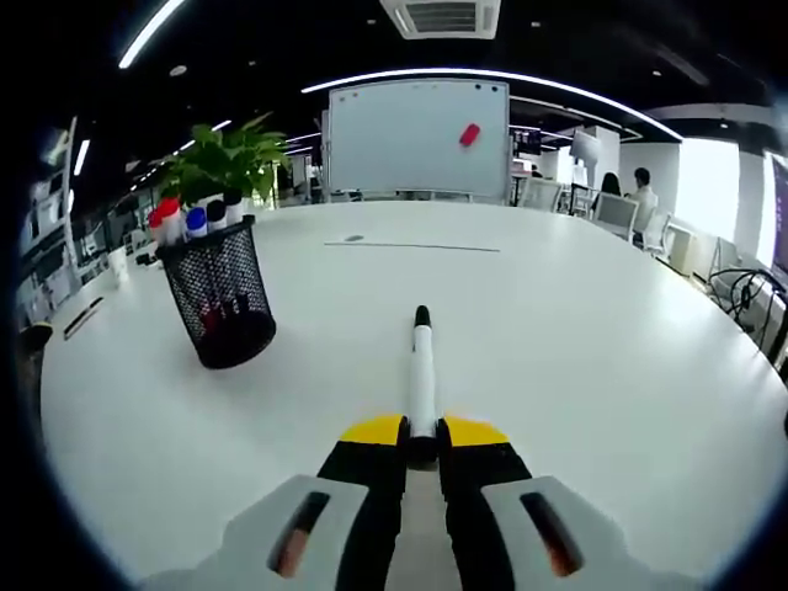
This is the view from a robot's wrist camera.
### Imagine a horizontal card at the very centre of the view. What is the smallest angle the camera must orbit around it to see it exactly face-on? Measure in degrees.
63

